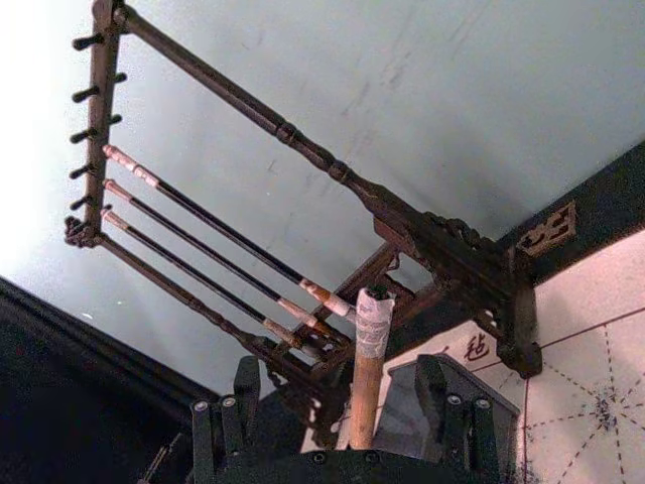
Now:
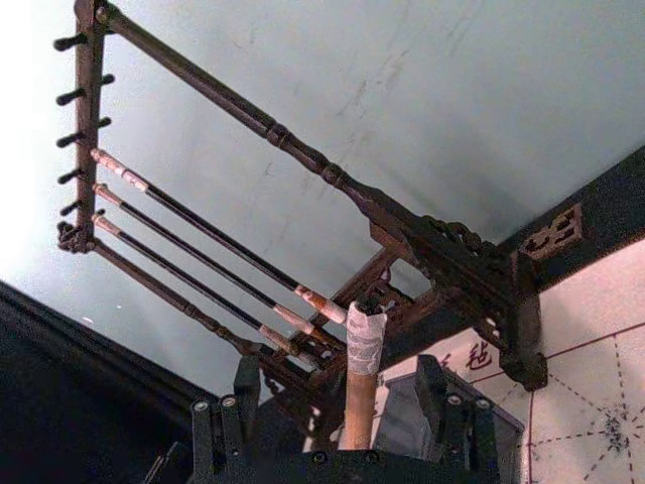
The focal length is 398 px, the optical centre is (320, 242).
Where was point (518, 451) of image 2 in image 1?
[514, 434]
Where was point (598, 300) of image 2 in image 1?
[590, 293]
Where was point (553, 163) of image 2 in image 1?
[549, 163]
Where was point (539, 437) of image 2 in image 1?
[534, 420]
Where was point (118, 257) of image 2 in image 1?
[124, 251]
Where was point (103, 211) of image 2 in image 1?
[110, 206]
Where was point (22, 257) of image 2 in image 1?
[23, 253]
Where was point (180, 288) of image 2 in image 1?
[182, 284]
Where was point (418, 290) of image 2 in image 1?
[420, 284]
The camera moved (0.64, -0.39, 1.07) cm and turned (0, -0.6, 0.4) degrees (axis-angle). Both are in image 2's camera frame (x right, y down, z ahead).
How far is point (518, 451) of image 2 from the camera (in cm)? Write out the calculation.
In image 1: (514, 434)
Lens distortion: small
With the camera's turn undone = (514, 434) rotated by (0, 0.6, -0.4) degrees = (521, 434)
Shift in y = 434 - 451 = -17 px
Pixels from centre = 434 - 242 = 192 px
Depth = (focal length * move down - pixels from centre * move ahead) / shift = (398 * (-0.39) - 192 * 1.07) / (-17) = (-155.22 - 205.44) / (-17) = -360.66 / (-17) = 21.2 cm
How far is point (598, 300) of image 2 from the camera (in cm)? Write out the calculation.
In image 1: (590, 293)
Lens distortion: small
With the camera's turn undone = (590, 293) rotated by (0, 0.6, -0.4) degrees = (596, 291)
Shift in y = 291 - 300 = -9 px, too small to triangulate
Depth ~ 21.8 cm
